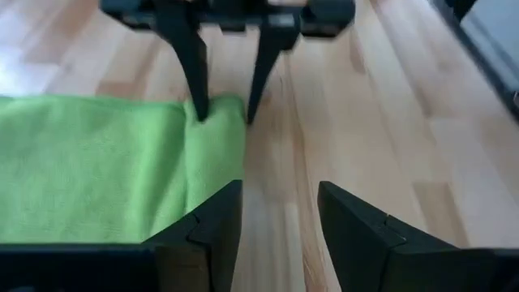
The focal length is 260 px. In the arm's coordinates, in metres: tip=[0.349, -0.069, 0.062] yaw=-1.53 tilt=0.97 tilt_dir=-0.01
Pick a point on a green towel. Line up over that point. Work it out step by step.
Green towel: pixel (114, 163)
Going straight down, the gripper lands at: (269, 245)
Error right in the picture ~ -0.115 m
Error up in the picture ~ 0.057 m
Picture right, in the arm's axes = (cos(yaw), sin(yaw)) = (cos(-1.53), sin(-1.53)) = (0.041, -0.999)
Picture up, in the arm's axes = (-sin(yaw), cos(yaw)) = (0.999, 0.041)
Move = error right * picture right + error up * picture up = -0.115 * (0.041, -0.999) + 0.057 * (0.999, 0.041) = (0.052, 0.117) m
New position = tip + move = (0.349, -0.069) + (0.052, 0.117) = (0.401, 0.048) m
Length of the move = sqrt(0.052**2 + 0.117**2) = 0.128 m
Lined up before moving (within 0.02 m)? 0.128 >= 0.02, so no
